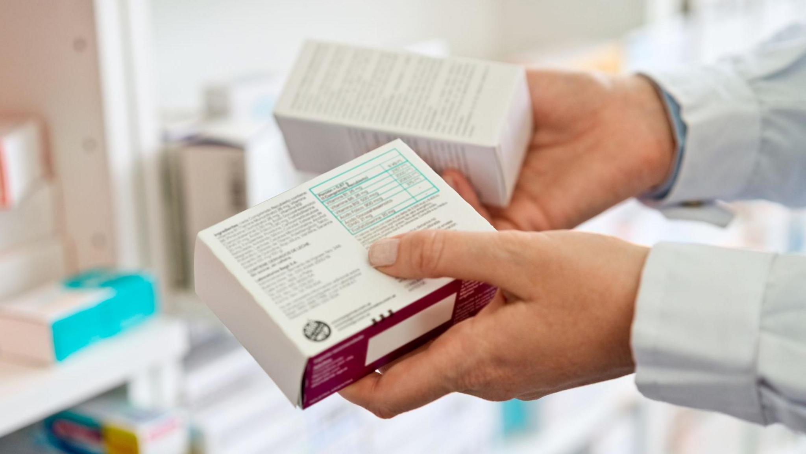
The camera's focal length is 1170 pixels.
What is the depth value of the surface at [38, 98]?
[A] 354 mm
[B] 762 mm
[B] 762 mm
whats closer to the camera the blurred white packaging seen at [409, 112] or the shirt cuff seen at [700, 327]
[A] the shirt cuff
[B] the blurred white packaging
[A] the shirt cuff
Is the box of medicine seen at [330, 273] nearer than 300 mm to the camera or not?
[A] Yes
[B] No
[B] No
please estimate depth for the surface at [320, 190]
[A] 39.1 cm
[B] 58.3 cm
[B] 58.3 cm
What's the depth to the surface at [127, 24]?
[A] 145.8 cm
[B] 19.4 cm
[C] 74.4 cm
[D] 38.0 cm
[C] 74.4 cm
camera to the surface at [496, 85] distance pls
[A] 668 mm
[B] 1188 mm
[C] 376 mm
[A] 668 mm
